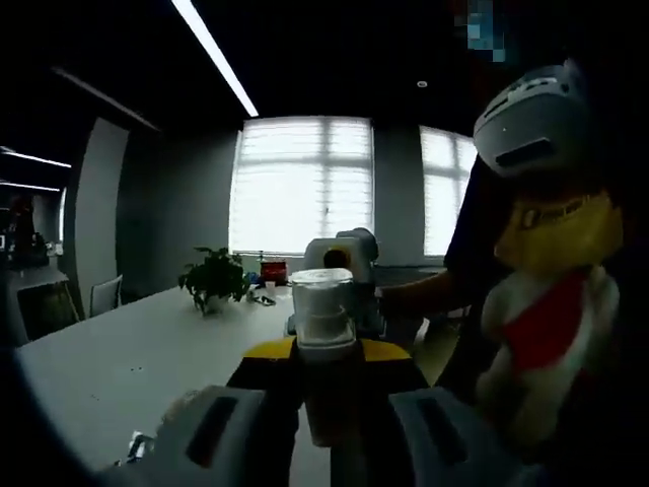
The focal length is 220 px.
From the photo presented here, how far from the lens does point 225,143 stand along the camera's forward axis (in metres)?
2.449

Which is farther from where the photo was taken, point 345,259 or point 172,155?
point 172,155

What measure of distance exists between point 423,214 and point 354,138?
4.370ft

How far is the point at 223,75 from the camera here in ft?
4.273

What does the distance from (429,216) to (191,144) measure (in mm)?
3507

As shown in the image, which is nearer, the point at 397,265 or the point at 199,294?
the point at 199,294

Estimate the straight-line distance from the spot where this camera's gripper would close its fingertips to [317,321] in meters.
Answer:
0.028

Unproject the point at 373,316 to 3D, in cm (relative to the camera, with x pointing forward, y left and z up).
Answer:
(19.0, -4.2, -6.9)

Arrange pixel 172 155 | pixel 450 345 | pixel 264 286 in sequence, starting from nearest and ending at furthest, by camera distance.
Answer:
pixel 264 286
pixel 450 345
pixel 172 155

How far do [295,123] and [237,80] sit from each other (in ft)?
3.781

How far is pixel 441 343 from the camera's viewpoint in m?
2.001

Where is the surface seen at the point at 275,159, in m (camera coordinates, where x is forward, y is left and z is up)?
(2.522, 0.680, 1.055)

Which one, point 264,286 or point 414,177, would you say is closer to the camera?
point 264,286

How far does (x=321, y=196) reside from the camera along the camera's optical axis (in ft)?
8.389

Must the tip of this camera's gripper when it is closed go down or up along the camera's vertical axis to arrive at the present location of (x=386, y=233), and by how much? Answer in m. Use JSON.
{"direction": "up", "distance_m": 0.160}

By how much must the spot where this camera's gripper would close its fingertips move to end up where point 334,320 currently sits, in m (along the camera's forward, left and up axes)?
(-0.025, -0.005, 0.013)

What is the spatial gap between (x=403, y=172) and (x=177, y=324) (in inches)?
107.99

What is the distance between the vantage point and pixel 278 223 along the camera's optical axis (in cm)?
254.9

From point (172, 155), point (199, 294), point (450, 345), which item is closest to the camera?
point (199, 294)

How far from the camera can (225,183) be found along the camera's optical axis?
2463 mm

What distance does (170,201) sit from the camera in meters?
2.394

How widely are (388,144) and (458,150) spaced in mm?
1163

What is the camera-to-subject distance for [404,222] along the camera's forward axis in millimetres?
2556

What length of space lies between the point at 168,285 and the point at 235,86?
8.869 feet

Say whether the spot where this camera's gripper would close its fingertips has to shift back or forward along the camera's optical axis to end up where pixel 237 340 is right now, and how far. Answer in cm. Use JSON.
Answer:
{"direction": "forward", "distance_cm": 60.7}

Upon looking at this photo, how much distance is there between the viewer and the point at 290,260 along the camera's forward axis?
8.309 feet

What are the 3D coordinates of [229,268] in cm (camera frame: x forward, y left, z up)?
(101.5, 51.0, -13.1)
